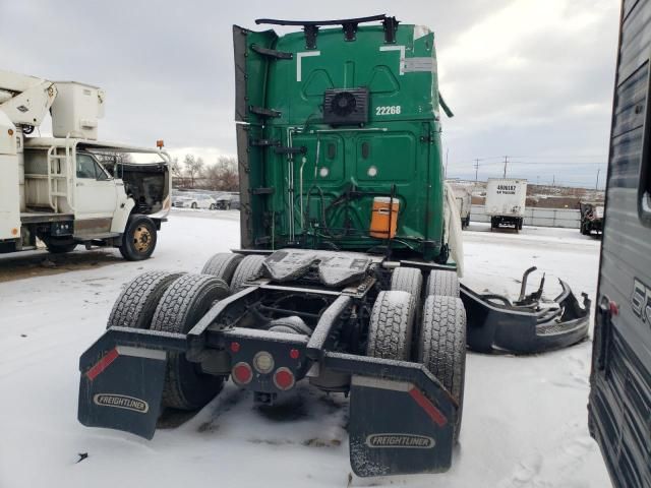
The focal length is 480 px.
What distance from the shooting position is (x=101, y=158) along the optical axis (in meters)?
11.9

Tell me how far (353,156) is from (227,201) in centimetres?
2803

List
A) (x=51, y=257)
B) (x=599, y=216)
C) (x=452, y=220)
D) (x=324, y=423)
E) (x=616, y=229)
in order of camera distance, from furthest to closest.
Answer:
(x=599, y=216)
(x=51, y=257)
(x=452, y=220)
(x=324, y=423)
(x=616, y=229)

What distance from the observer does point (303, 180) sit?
5312 mm

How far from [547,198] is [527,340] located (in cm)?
4447

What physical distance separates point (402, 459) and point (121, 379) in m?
1.71

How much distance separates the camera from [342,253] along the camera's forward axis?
4.43m

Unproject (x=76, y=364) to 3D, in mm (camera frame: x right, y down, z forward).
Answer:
(-2245, 1088, 4289)

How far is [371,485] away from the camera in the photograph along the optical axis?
2.66 meters

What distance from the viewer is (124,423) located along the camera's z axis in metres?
2.88

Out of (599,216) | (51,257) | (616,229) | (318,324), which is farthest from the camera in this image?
(599,216)

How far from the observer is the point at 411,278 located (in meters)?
4.00

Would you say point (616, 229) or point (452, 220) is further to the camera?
point (452, 220)

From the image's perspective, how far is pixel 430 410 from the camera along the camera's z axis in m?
2.46

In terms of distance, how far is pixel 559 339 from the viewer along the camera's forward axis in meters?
4.88

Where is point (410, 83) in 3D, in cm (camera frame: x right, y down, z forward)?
(87, -165, 488)

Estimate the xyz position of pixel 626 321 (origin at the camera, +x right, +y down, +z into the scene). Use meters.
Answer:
(1.27, 0.33, 2.01)

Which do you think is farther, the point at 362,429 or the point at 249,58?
the point at 249,58

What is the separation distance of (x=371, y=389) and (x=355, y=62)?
3.69 metres

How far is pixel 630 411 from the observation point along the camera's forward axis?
187 centimetres

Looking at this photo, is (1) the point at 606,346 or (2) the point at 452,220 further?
(2) the point at 452,220

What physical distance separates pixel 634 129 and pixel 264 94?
4.01 metres

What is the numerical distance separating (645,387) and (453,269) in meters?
2.72
